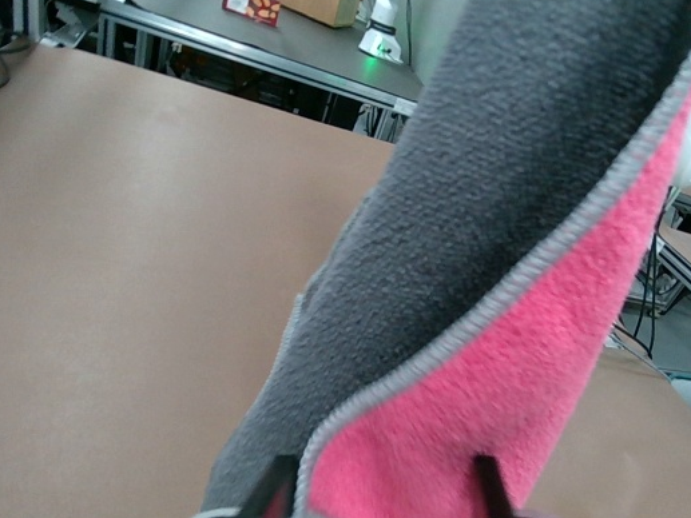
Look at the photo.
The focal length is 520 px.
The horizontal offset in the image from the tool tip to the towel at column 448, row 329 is 1.8 centimetres right.
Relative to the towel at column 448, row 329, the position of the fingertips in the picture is lower.
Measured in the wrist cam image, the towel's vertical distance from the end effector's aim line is 5.3 centimetres up.
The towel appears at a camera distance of 13.8 centimetres.
